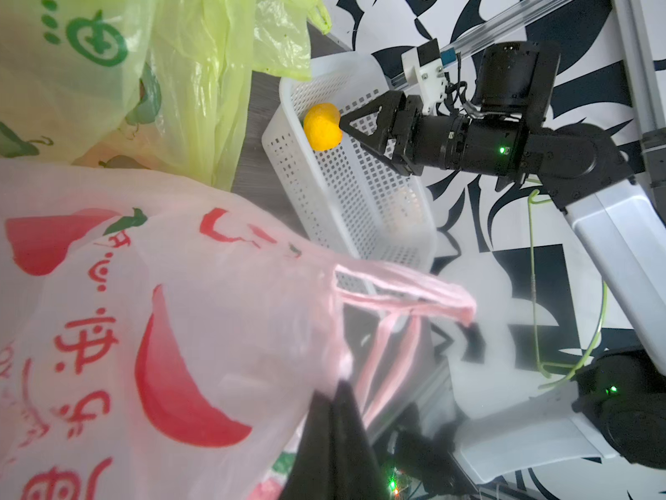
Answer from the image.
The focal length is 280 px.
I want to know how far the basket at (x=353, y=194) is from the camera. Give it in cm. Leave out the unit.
53.5
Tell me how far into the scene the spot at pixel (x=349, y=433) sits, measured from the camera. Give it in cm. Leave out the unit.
7.2
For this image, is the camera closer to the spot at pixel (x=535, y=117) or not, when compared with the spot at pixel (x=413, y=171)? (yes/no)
yes
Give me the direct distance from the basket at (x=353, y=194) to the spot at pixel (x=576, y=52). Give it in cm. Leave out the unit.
52.7
